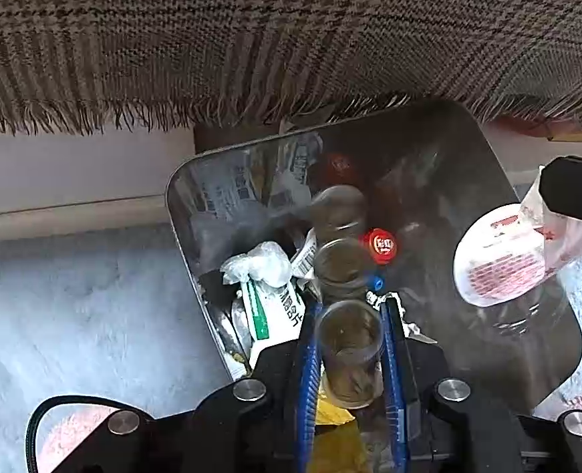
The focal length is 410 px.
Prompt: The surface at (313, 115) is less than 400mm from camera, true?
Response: yes

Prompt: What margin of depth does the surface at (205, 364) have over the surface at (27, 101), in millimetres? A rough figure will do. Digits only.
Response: 222

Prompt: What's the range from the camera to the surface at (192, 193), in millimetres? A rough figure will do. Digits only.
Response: 197

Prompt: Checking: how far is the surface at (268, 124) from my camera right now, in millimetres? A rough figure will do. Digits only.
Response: 244

